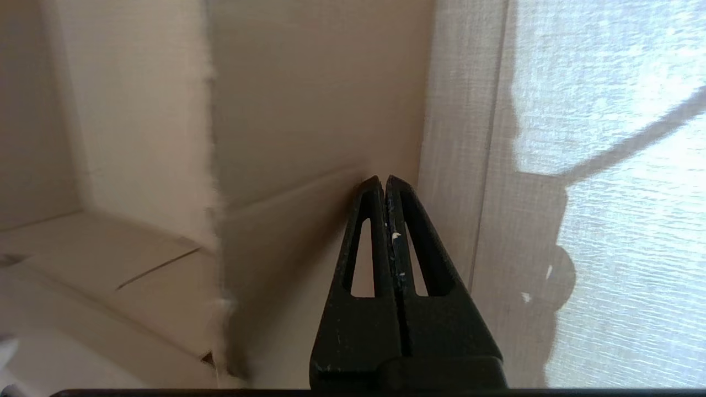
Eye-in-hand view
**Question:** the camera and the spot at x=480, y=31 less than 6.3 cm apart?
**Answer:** no

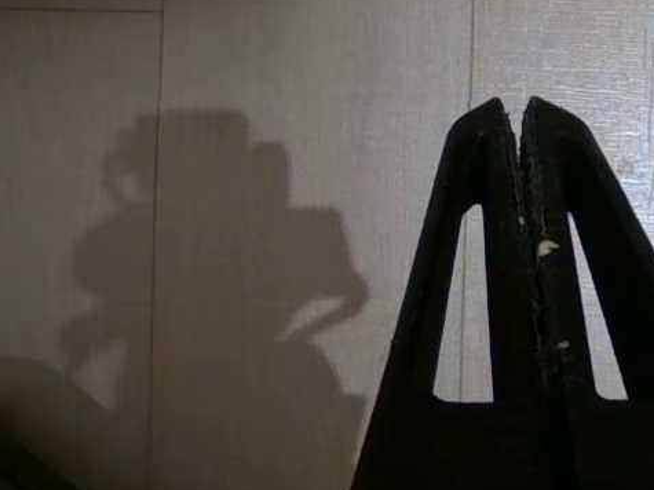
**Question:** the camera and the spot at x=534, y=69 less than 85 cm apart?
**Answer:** yes

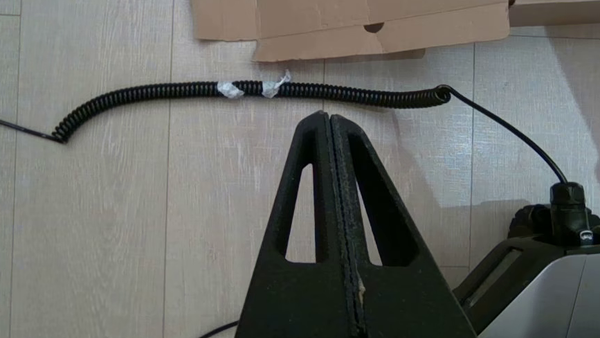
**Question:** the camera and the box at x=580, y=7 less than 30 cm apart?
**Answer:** no

